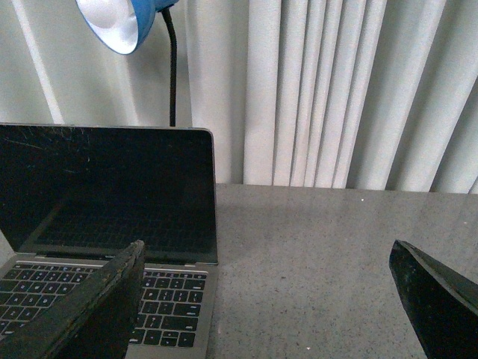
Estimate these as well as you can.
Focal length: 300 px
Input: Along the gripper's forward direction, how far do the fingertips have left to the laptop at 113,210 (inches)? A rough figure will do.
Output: 9 inches
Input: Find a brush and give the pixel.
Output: I can't tell, because I don't see any brush.
